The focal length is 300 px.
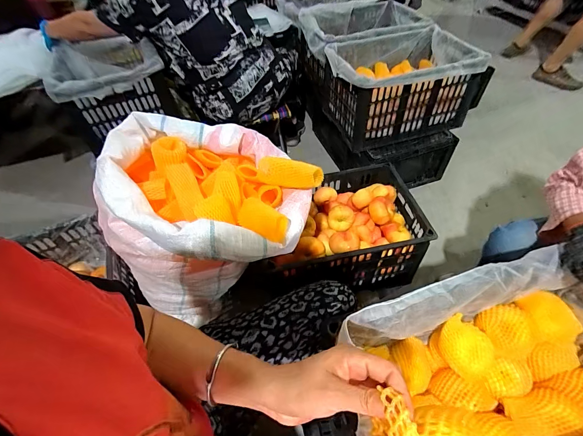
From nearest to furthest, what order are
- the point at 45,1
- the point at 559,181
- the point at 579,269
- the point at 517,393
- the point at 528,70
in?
the point at 579,269, the point at 517,393, the point at 559,181, the point at 45,1, the point at 528,70

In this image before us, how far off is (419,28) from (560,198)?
3.173 feet

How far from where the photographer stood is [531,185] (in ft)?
4.344

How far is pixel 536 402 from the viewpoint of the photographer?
1.743ft

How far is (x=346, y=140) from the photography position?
123.2 centimetres

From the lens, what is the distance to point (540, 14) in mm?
1922

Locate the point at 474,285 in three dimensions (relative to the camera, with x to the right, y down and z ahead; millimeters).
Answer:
(310, 114, 509)

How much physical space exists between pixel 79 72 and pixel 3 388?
139.0 cm

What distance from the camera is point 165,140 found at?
2.081ft

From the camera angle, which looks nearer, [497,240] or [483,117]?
[497,240]

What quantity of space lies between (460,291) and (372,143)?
2.698ft

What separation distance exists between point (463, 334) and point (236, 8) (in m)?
1.124

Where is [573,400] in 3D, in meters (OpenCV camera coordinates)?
(0.502, 0.325, 0.539)

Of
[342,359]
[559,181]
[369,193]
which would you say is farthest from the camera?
[369,193]

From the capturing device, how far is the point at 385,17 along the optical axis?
1.499 m

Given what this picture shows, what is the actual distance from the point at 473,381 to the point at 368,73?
1096 mm

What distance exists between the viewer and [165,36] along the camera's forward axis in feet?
3.248

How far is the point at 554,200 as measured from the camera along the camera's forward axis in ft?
2.118

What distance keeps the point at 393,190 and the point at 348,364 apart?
32.33 inches

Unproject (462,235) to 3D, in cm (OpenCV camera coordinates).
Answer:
(71.0, 7.1, 124.2)

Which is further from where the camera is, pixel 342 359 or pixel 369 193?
pixel 369 193

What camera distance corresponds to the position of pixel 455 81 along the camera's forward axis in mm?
1079
